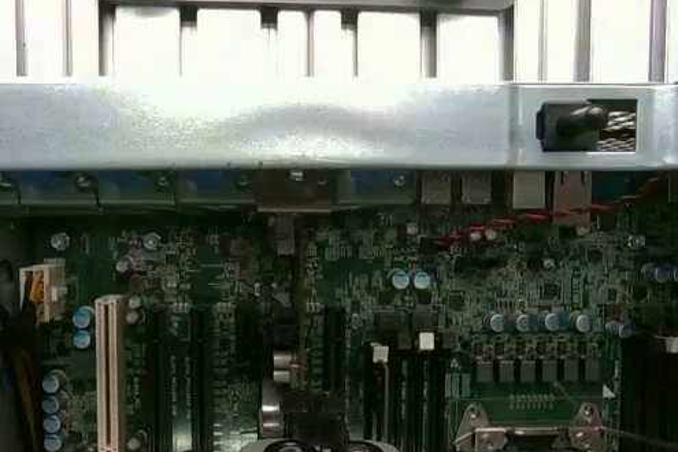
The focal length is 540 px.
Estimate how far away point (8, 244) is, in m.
0.230
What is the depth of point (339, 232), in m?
0.251
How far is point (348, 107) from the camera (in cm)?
9.9
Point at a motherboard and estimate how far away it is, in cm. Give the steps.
Position in the image: (456, 319)
Opposite edges: (41, 339), (626, 339)
Size in pixels = 626 - 41 = 585 px
Physical size: about 27.6 cm
Depth = focal length * physical size / size in pixels = 540 * 27.6 / 585 = 25.5 cm
